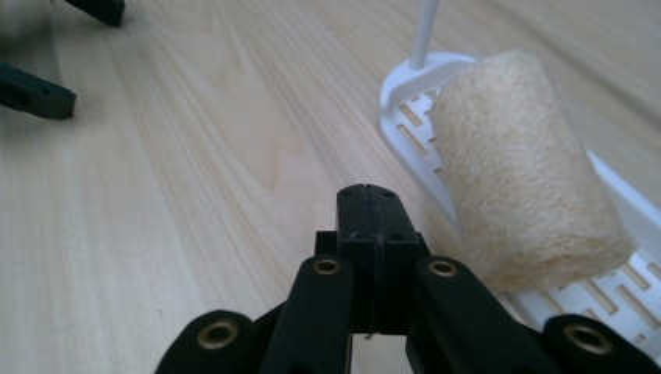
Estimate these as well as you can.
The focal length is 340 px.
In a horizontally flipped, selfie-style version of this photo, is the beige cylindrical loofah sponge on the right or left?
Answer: Left.
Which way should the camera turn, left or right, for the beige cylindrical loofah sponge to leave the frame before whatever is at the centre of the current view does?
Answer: Left.
